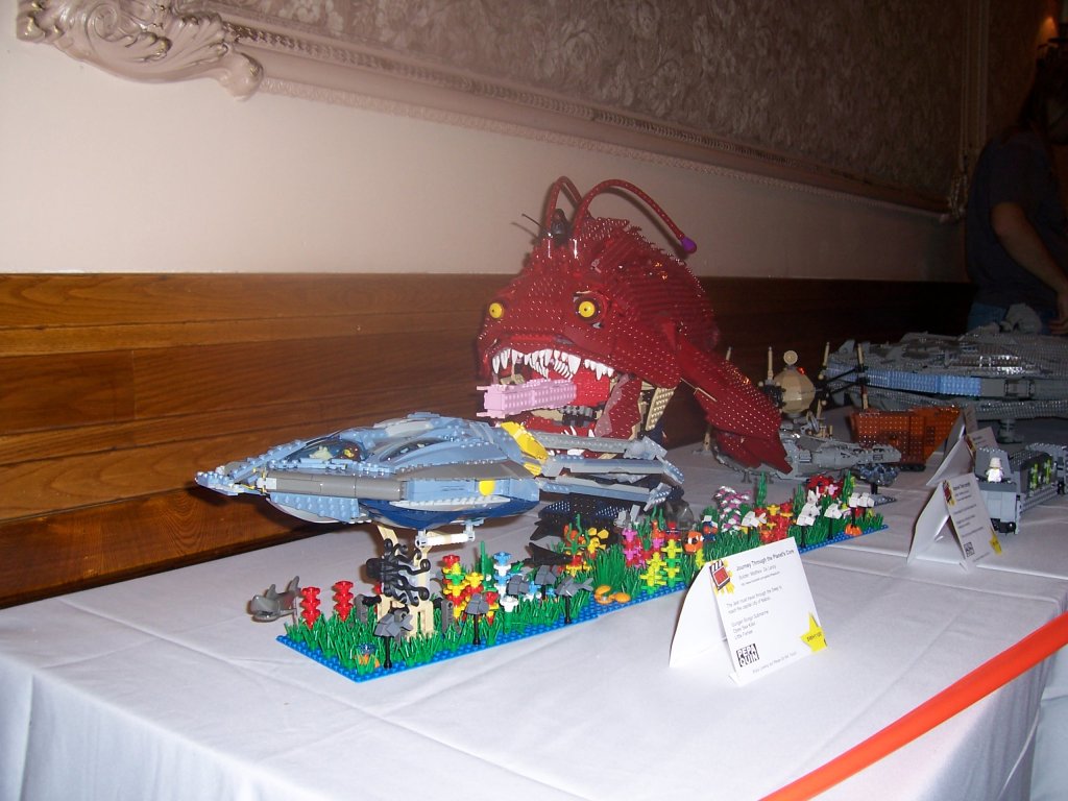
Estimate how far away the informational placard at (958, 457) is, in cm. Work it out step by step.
Opposite edges: (929, 487), (990, 426)
Real span ≈ 13.1 cm
Span in pixels = √((990 - 929)² + (487 - 426)²) = 86 px
Focal length ≈ 1050 px
Depth = focal length · real span / span in pixels = 1050 · 13.1 / 86 = 159.9 cm
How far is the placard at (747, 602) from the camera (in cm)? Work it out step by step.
Opposite edges: (668, 664), (820, 618)
Real span ≈ 13.0 cm
Span in pixels = √((820 - 668)² + (664 - 618)²) = 159 px
Depth = focal length · real span / span in pixels = 1050 · 13.0 / 159 = 85.8 cm
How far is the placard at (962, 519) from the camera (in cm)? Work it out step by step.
Opposite edges: (909, 549), (1000, 549)
Real span ≈ 10.3 cm
Span in pixels = 1000 - 909 = 91 px
Depth = focal length · real span / span in pixels = 1050 · 10.3 / 91 = 118.8 cm
